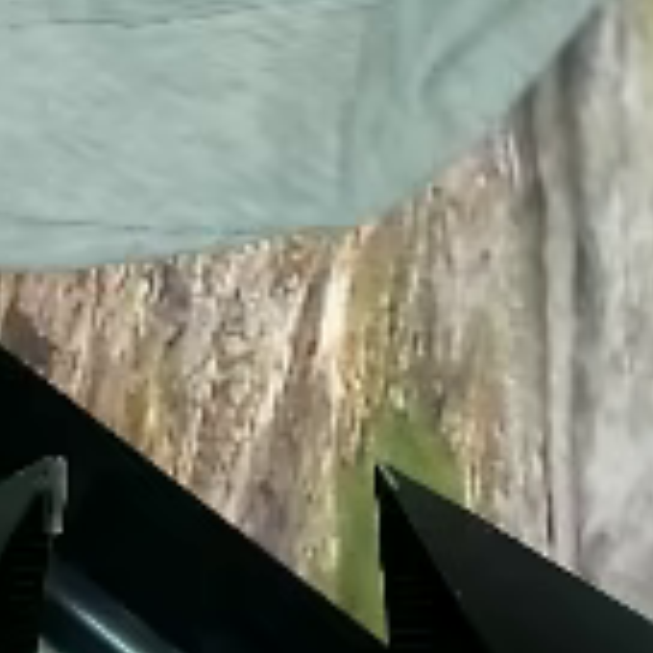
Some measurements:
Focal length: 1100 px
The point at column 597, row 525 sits 0.302 m from the camera.
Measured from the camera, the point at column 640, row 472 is 0.302 m away.
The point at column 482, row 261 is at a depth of 0.302 m.
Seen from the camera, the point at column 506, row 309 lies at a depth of 0.302 m.
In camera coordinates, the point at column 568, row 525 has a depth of 0.303 m.
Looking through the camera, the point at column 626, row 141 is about 0.298 m away.
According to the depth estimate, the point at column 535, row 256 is 0.301 m from the camera.
